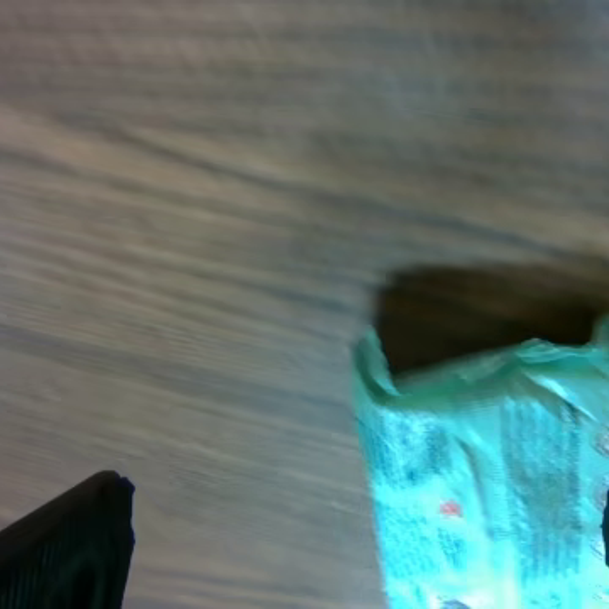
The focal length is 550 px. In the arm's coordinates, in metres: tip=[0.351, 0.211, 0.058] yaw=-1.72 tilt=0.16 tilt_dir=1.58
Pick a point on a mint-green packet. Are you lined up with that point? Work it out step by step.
Mint-green packet: pixel (504, 433)
Spot straight below the gripper: (419, 328)
Gap right in the image ≈ 0.023 m
Gap up in the image ≈ -0.013 m
Image right, in the arm's axes = (cos(yaw), sin(yaw)) = (cos(-1.72), sin(-1.72)) = (-0.149, -0.989)
Image up, in the arm's axes = (-sin(yaw), cos(yaw)) = (0.989, -0.149)
Move = gap right × image right + gap up × image up = 0.023 × (-0.149, -0.989) + (-0.013) × (0.989, -0.149) = (-0.016, -0.021) m
New position = tip + move = (0.351, 0.211) + (-0.016, -0.021) = (0.335, 0.190) m
Length of the move = √((-0.016)² + (-0.021)²) = 0.026 m
Lined up (within 0.02 m)? 0.026 ≥ 0.02, so no
